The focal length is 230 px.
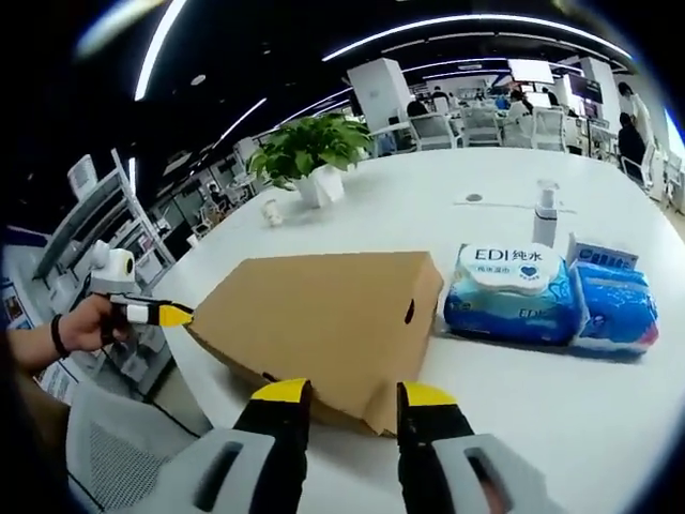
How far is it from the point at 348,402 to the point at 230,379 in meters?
0.269

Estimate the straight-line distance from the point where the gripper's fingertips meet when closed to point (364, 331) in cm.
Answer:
2.3

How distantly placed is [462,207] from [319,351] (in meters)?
0.420

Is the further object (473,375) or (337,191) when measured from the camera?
(337,191)

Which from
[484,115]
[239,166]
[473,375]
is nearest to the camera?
[473,375]

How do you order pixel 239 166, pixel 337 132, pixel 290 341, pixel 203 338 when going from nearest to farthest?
1. pixel 290 341
2. pixel 203 338
3. pixel 337 132
4. pixel 239 166

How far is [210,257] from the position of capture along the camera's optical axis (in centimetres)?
81.1

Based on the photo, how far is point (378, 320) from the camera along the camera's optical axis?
0.456 ft

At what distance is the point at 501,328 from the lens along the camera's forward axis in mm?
182

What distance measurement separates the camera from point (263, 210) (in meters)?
0.707

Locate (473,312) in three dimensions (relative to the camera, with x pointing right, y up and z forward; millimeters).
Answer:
(115, -35, 191)

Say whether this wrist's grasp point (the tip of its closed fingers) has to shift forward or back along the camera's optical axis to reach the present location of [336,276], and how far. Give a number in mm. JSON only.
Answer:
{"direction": "forward", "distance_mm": 60}

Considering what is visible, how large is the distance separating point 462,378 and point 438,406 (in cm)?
13.4

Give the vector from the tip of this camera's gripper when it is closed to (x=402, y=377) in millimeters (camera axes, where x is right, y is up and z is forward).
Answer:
(20, -8, 1)

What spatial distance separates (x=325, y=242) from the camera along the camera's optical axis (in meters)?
0.492

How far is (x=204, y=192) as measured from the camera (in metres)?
4.934

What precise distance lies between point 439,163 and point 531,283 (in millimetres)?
703

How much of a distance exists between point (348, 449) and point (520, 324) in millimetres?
199

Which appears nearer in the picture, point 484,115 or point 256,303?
point 256,303

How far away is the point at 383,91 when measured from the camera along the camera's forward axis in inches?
147.28

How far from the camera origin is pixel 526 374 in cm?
15.1

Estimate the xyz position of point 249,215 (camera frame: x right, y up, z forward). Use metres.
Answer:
(-0.554, 0.324, 1.096)

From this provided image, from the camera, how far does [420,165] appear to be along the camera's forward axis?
744 millimetres

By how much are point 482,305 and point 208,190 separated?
22.243 feet

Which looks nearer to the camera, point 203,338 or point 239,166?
point 203,338

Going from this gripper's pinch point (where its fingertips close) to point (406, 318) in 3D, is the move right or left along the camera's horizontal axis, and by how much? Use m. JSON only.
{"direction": "right", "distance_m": 0.022}

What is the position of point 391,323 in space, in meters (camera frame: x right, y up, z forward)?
(0.023, -0.029, 0.134)
